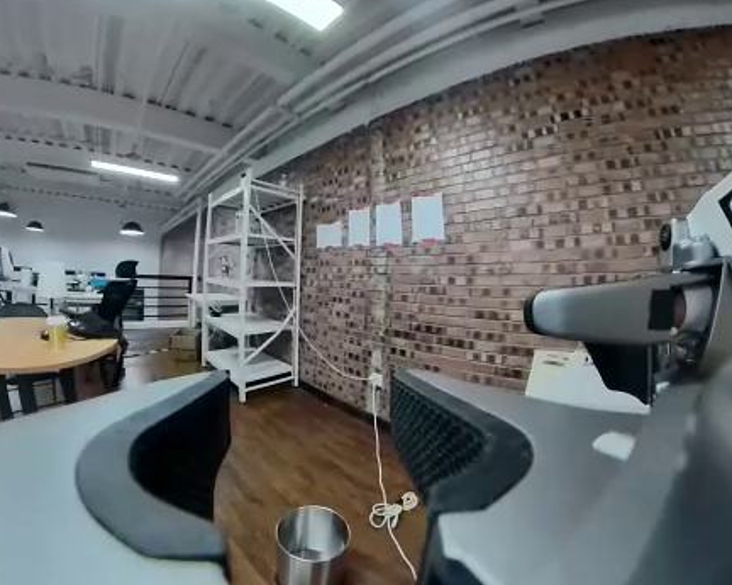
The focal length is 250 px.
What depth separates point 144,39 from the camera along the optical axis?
0.91 metres

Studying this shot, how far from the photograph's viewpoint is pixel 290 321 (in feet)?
7.76

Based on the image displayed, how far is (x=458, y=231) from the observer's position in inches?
57.85

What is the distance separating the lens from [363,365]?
75.49 inches

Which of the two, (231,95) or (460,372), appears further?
(231,95)

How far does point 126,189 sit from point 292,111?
3977 mm

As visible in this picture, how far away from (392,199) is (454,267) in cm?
63.3

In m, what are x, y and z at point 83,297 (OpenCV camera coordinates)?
(-2.870, 0.187, 1.694)

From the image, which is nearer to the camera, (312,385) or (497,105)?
(497,105)

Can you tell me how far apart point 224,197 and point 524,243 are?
2362 mm

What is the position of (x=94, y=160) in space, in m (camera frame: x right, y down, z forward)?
(-3.101, -1.458, 1.662)

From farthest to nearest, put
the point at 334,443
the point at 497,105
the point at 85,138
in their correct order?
1. the point at 85,138
2. the point at 334,443
3. the point at 497,105

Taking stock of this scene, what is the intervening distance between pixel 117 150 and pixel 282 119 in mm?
3004

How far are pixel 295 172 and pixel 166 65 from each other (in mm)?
1637

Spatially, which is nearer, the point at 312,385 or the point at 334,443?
the point at 334,443

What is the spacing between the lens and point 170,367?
7.356ft

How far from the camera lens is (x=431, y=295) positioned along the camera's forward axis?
1594 millimetres

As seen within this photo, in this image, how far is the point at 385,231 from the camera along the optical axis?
5.790 ft

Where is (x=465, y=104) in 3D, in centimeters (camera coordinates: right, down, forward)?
(67.6, -112.9, 134.4)

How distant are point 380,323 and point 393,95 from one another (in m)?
1.69

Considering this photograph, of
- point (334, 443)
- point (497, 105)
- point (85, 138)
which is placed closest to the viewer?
point (497, 105)

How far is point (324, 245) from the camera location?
2128 mm

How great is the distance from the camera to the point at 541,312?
13.3 cm
